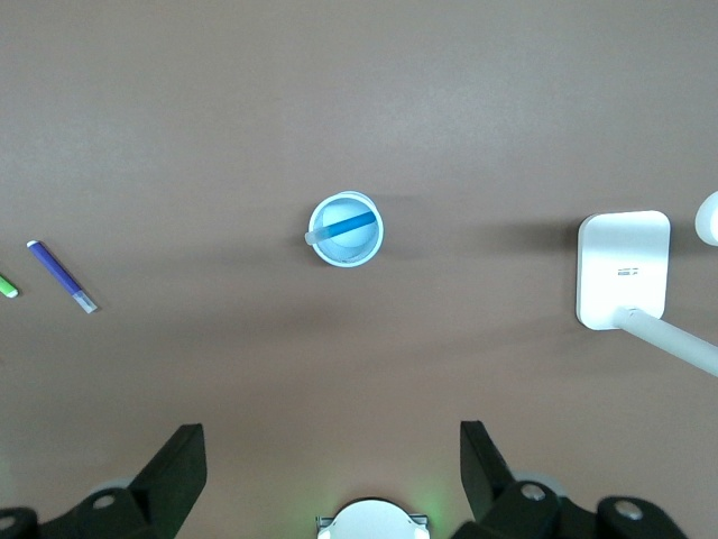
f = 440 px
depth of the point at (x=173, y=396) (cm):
69.3
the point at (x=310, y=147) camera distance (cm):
60.0
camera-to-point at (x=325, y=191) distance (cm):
61.2
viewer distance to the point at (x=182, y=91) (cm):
58.8
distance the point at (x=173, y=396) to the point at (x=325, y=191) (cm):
41.1
